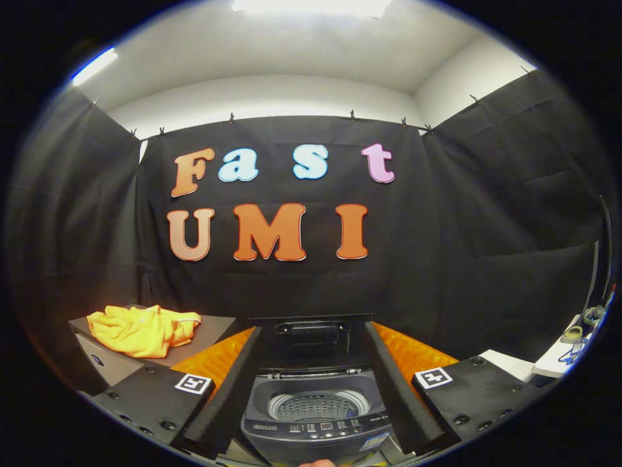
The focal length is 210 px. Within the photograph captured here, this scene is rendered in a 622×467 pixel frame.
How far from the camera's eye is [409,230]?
3.750ft

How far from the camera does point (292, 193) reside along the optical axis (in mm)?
1156

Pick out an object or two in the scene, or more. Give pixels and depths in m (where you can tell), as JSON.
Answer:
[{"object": "orange clothes", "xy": [142, 330], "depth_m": 0.294}, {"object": "washing machine", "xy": [316, 423]}, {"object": "grey stand", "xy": [212, 325], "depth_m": 0.486}]

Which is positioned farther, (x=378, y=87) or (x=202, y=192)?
(x=378, y=87)

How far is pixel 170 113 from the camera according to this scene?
1.283 meters

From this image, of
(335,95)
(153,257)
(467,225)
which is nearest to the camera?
(467,225)

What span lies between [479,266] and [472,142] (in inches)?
33.88

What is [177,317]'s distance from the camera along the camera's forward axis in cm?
42.5

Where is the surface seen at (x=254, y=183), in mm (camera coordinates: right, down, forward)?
(-321, -329, 1170)

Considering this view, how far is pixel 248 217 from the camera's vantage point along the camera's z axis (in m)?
1.124

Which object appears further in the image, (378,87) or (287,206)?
(378,87)

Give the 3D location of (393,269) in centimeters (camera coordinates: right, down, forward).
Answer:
(46.6, 22.8, 112.2)

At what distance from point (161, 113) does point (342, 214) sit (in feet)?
6.352

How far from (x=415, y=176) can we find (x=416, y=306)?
928 millimetres

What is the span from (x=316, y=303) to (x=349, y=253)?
35.1cm

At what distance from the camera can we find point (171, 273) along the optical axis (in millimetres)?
1103

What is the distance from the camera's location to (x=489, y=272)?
0.808 meters

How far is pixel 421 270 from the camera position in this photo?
1.104 m
